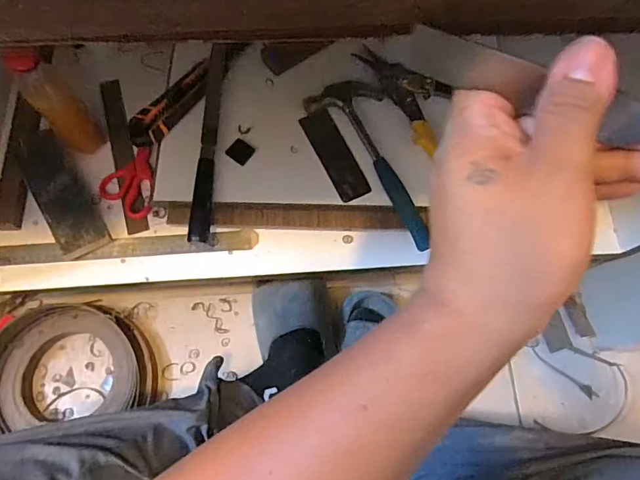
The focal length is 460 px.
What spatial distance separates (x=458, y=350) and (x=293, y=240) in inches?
17.38

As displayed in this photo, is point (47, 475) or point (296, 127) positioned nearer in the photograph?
point (47, 475)

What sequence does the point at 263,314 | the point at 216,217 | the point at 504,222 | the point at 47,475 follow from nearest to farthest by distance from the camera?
the point at 504,222
the point at 47,475
the point at 216,217
the point at 263,314

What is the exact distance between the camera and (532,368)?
0.70 metres

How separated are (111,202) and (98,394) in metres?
0.29

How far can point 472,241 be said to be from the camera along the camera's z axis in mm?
182

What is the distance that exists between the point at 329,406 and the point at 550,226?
114mm

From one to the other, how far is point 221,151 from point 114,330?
0.31 metres

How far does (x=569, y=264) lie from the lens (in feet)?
0.57

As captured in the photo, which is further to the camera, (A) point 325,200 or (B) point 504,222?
(A) point 325,200

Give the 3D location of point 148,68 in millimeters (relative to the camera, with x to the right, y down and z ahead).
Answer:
(-261, -261, 697)

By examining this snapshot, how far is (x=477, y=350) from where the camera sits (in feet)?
0.60

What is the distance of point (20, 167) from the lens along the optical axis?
2.009 ft

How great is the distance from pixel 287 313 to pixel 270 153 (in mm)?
223

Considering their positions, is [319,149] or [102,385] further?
[102,385]

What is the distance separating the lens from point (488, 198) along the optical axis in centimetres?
17.8

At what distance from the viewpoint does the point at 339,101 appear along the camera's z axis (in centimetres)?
61.1

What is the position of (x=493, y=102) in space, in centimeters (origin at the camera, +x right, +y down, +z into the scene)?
(7.8, -6.2, 20.6)

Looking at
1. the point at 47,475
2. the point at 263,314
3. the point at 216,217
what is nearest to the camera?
the point at 47,475

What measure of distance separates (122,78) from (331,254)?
409 mm

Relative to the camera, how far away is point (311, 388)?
206mm

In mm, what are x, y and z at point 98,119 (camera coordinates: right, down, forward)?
(-316, -172, 654)

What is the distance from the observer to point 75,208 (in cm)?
60.2
